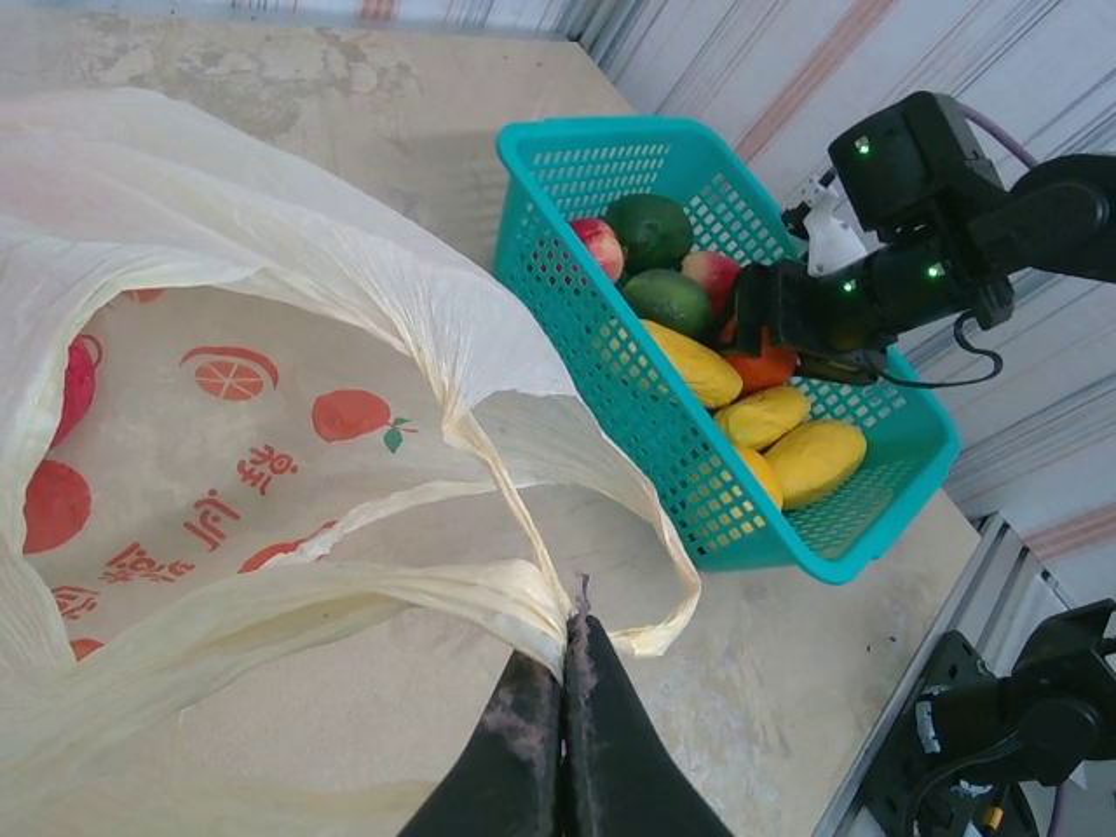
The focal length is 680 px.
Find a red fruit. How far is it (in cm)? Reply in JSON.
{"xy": [595, 227], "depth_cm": 52.4}
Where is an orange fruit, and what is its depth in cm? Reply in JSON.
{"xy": [56, 506], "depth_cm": 30.0}
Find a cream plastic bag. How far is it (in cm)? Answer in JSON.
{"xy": [307, 375], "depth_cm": 39.0}
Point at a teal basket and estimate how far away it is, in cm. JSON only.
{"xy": [571, 166], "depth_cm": 50.4}
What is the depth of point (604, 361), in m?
0.441
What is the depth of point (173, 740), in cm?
28.0
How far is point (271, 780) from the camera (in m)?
0.288
